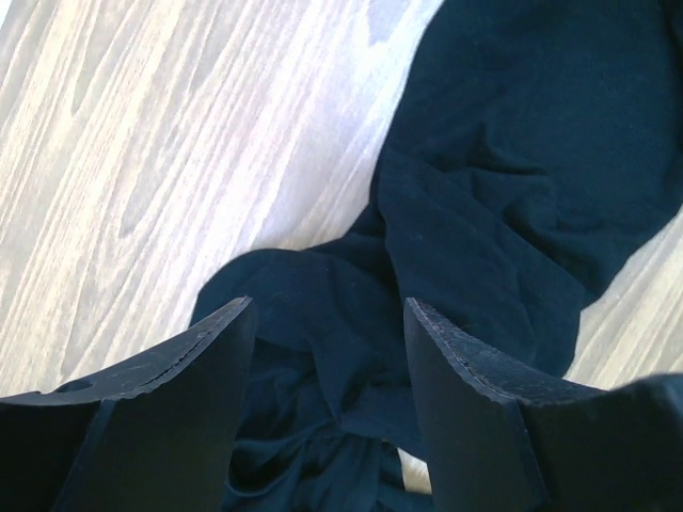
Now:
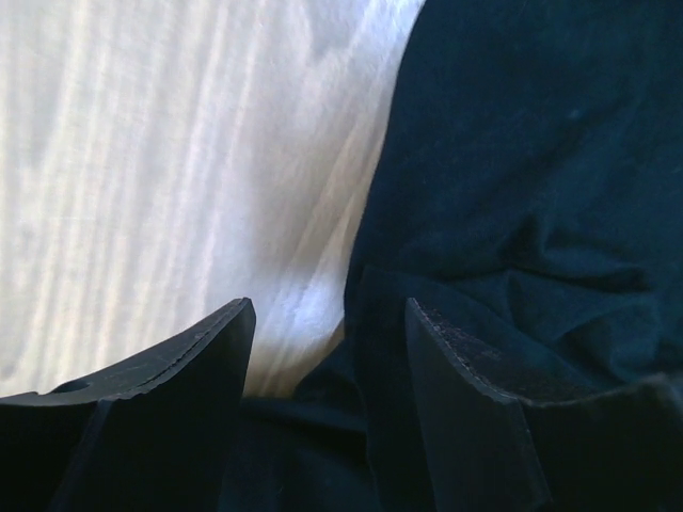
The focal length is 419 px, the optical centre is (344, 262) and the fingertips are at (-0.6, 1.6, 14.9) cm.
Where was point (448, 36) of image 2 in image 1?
[442, 35]
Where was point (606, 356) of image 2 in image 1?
[528, 220]
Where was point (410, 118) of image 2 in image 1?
[421, 73]
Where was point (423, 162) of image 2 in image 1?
[425, 98]
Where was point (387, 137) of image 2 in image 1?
[407, 85]
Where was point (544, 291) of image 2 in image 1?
[491, 178]
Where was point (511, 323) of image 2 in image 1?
[473, 198]
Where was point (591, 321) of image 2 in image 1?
[518, 197]
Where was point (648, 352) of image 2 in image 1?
[551, 220]
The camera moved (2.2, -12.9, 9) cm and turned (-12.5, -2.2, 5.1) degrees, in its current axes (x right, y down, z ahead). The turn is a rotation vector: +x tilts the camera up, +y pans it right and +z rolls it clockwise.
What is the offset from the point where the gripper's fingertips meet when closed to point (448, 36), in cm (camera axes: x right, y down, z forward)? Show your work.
In image 1: (442, 35)
Lens distortion: small
With the camera's turn undone = (442, 35) rotated by (12.5, 2.2, -5.1) degrees = (448, -115)
Parallax in y = -115 - 36 = -151 px
Pixels from centre = -115 - 262 = -377 px
Depth = (focal length * move down - pixels from centre * move ahead) / parallax = (419 * (-12.9) - (-377) * 9) / (-151) = (-5405.1 - (-3393)) / (-151) = -2012.1 / (-151) = 13.3 cm
Right of the camera = (x - centre x) * depth / focal length = (448 - 344) * 13.3 / 419 = 3.3 cm
Down from the camera = (y - centre y) * depth / focal length = (36 - 262) * 13.3 / 419 = -7.2 cm
Offset = (right, down, depth) - fingertips = (3.3, -7.2, 13.3) - (-0.6, 1.6, 14.9) = (3.9, -8.8, -1.6) cm
Between the fingers? no
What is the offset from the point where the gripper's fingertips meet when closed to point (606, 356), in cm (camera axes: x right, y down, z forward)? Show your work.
In image 1: (528, 220)
Lens distortion: small
With the camera's turn undone = (528, 220) rotated by (12.5, 2.2, -5.1) degrees = (549, 104)
Parallax in y = 104 - 356 = -252 px
Pixels from centre = 104 - 262 = -158 px
Depth = (focal length * move down - pixels from centre * move ahead) / parallax = (419 * (-12.9) - (-158) * 9) / (-252) = (-5405.1 - (-1422)) / (-252) = -3983.1 / (-252) = 15.8 cm
Right of the camera = (x - centre x) * depth / focal length = (606 - 344) * 15.8 / 419 = 9.9 cm
Down from the camera = (y - centre y) * depth / focal length = (356 - 262) * 15.8 / 419 = 3.5 cm
Offset = (right, down, depth) - fingertips = (9.9, 3.5, 15.8) - (-0.6, 1.6, 14.9) = (10.5, 1.9, 0.9) cm
Between the fingers? no
